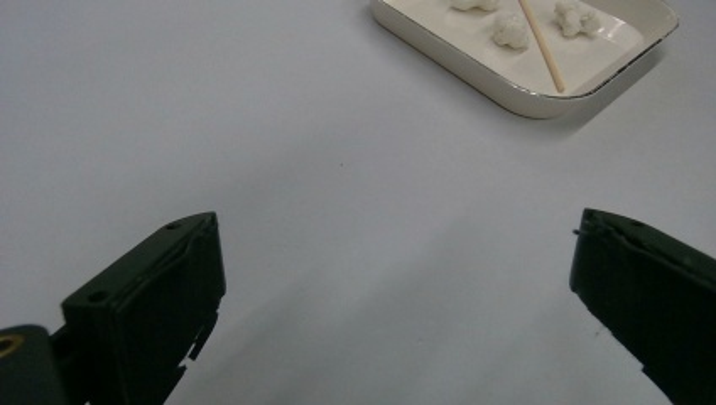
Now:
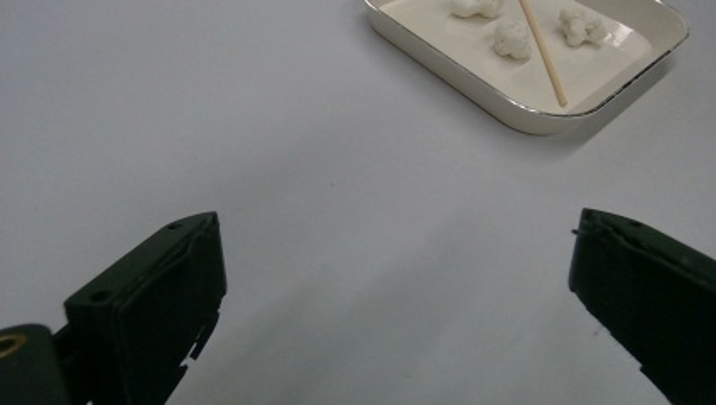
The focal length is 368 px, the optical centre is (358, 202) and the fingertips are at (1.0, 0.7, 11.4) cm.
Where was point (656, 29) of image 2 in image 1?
[646, 21]
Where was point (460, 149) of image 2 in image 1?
[463, 132]
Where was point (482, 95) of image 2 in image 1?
[483, 81]
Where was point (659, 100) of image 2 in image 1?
[652, 86]
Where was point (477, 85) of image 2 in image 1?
[478, 71]
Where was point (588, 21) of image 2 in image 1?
[582, 12]
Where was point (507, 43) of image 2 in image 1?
[506, 32]
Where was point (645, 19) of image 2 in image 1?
[636, 11]
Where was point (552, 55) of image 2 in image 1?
[549, 46]
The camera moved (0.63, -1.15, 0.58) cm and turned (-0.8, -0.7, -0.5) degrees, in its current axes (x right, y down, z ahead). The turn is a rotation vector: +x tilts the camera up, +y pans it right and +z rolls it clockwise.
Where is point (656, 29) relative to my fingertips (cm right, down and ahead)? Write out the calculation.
In image 1: (646, 21)
Lens distortion: small
Without the rotation = (646, 21) rotated by (0.8, 0.7, 0.5) degrees = (657, 15)
Shift in y = 15 - 29 = -14 px
Pixels from centre = 15 - 202 = -187 px
Depth = (focal length * move down - pixels from centre * move ahead) / shift = (368 * (-1.15) - (-187) * 0.58) / (-14) = (-423.2 - (-108.46)) / (-14) = -314.74 / (-14) = 22.5 cm
Right of the camera ≈ 18.4 cm
Down from the camera ≈ -10.7 cm
From the fingertips = (right, down, depth) - fingertips = (18.4, -10.7, 22.5) - (1.0, 0.7, 11.4) = (17.4, -11.4, 11.1) cm
Between the fingers? no
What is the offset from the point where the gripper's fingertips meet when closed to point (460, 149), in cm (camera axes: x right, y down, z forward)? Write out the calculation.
In image 1: (463, 132)
Lens distortion: small
Without the rotation = (463, 132) rotated by (0.8, 0.7, 0.5) degrees = (469, 127)
Shift in y = 127 - 149 = -22 px
Pixels from centre = 127 - 202 = -75 px
Depth = (focal length * move down - pixels from centre * move ahead) / shift = (368 * (-1.15) - (-75) * 0.58) / (-22) = (-423.2 - (-43.5)) / (-22) = -379.7 / (-22) = 17.3 cm
Right of the camera = (x - centre x) * depth / focal length = (460 - 358) * 17.3 / 368 = 4.8 cm
Down from the camera = (y - centre y) * depth / focal length = (149 - 202) * 17.3 / 368 = -2.5 cm
From the fingertips = (right, down, depth) - fingertips = (4.8, -2.5, 17.3) - (1.0, 0.7, 11.4) = (3.8, -3.2, 5.9) cm
Between the fingers? no
